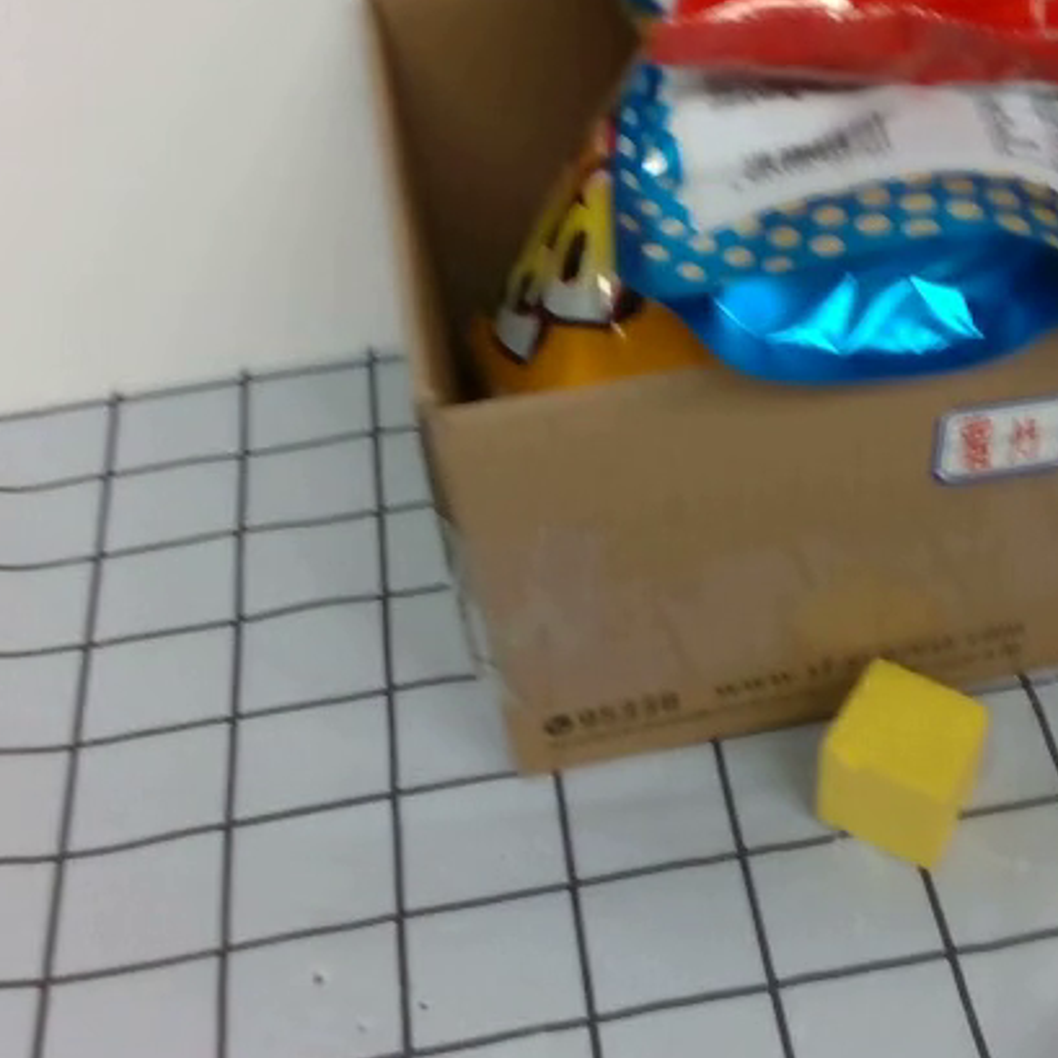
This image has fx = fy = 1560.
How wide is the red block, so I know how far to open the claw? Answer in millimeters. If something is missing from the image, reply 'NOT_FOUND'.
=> NOT_FOUND
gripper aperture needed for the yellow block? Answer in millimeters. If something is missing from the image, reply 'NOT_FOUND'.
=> 43
